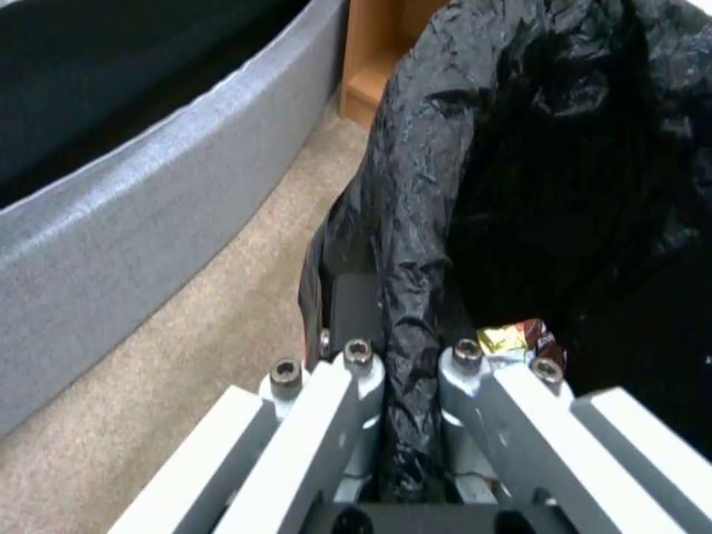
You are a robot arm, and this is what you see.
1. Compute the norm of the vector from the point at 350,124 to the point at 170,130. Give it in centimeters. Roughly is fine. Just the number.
45
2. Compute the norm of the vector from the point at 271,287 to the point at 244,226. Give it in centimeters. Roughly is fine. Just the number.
11
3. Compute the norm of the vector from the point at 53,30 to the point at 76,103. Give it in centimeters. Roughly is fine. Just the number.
5
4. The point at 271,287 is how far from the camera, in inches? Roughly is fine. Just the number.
23
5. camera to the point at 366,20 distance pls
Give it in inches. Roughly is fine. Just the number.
30
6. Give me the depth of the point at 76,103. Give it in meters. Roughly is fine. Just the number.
0.36
